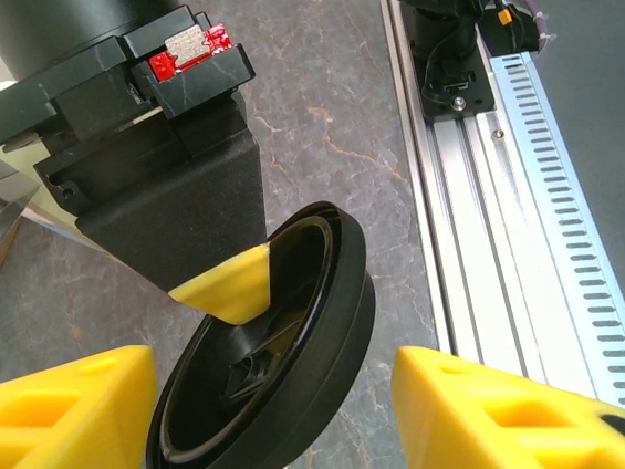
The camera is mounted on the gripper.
What's the left-right, up-down, front-back correction to get the jaws on the lid? A rough figure will do. Answer in a sentence.
The arm brings its fingertips to the lid by translating the gripper 5 mm right, 5 mm down and 0 mm forward.
